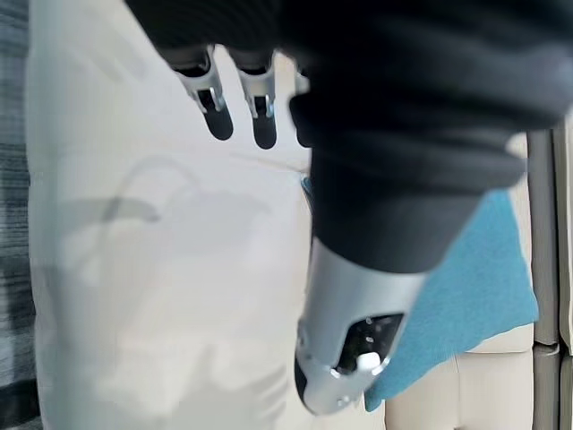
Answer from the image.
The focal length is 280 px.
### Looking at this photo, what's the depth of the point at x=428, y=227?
about 6 centimeters

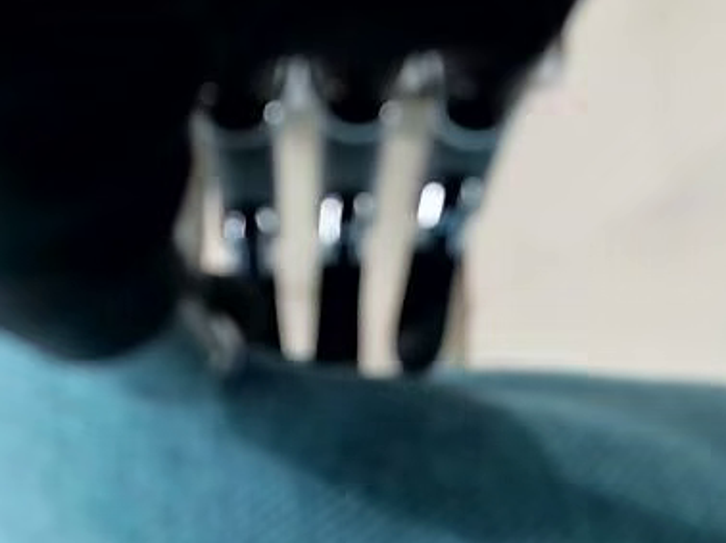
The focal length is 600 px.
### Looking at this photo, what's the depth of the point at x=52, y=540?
about 8 centimeters

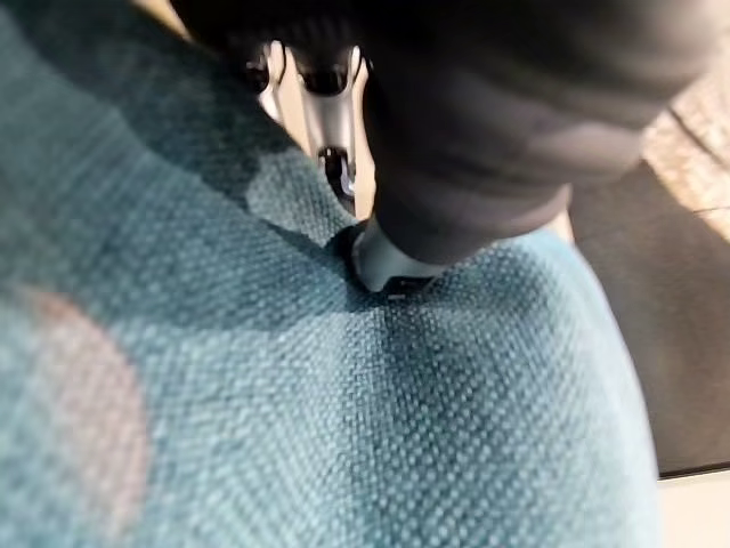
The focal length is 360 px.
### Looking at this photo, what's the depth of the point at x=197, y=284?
about 8 centimeters

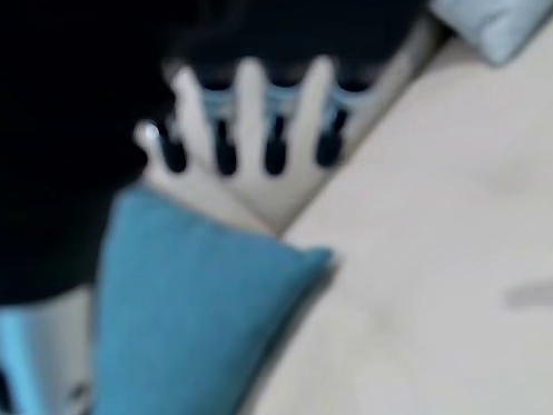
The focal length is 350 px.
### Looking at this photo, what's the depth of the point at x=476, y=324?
about 28 centimeters

